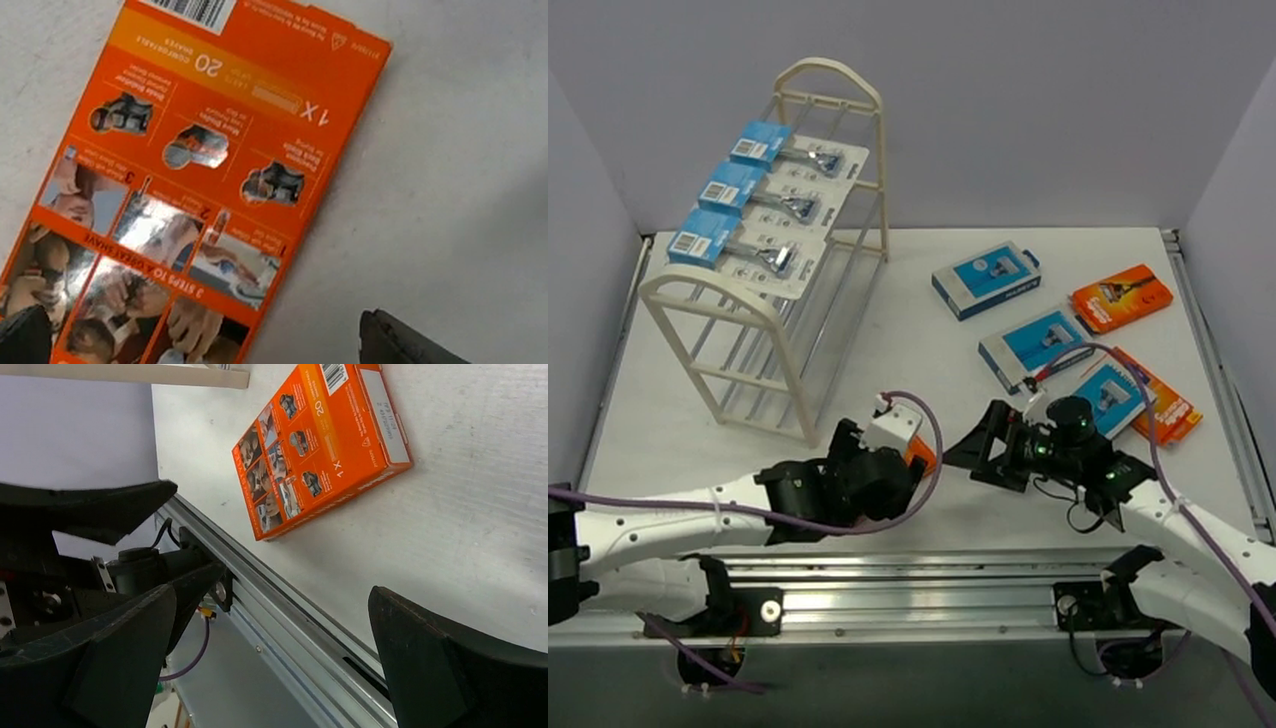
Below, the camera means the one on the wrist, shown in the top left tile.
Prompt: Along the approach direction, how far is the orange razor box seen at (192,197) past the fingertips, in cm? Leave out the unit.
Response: 7.6

